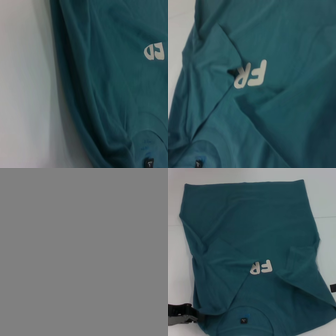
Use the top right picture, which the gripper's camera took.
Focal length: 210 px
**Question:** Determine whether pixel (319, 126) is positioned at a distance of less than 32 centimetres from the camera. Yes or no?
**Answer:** yes

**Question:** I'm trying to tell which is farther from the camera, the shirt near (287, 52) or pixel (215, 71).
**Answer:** pixel (215, 71)

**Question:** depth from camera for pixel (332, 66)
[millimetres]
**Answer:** 270 millimetres

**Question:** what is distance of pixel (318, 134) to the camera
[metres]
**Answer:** 0.251 metres

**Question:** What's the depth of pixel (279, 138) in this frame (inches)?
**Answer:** 11.2 inches

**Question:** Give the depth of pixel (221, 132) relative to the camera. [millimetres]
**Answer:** 364 millimetres

